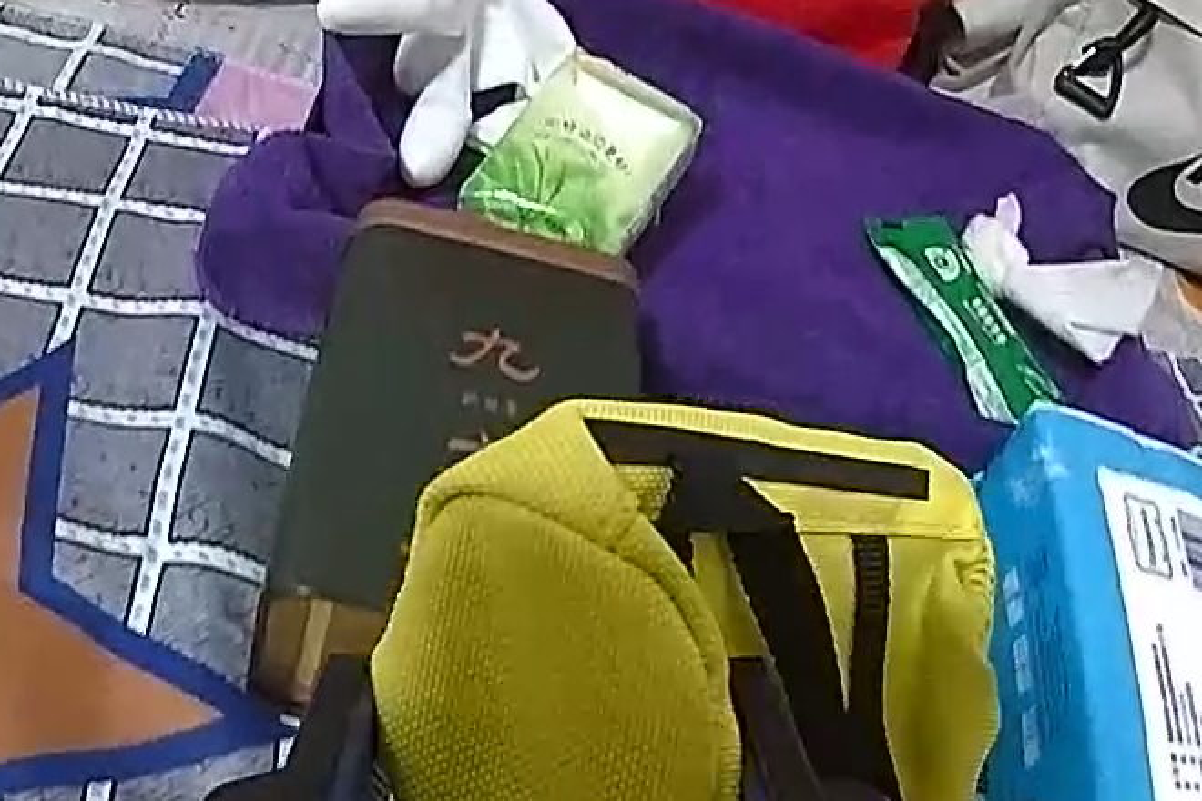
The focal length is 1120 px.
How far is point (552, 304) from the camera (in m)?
0.283
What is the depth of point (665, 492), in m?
0.129
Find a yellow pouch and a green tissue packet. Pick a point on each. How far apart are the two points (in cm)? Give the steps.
Yellow pouch: pixel (672, 654), depth ~ 10.4 cm
Green tissue packet: pixel (581, 153), depth ~ 36.0 cm
Gap across the image ~ 10.6 cm
Depth gap = 36.0 - 10.4 = 25.6 cm
Total distance = sqrt(gap across the image**2 + depth gap**2) = sqrt(10.6**2 + 25.6**2) = 27.7 cm
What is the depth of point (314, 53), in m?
0.418
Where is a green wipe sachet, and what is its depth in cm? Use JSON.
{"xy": [964, 308], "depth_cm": 43.5}
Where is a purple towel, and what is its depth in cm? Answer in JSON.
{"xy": [800, 217], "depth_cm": 44.3}
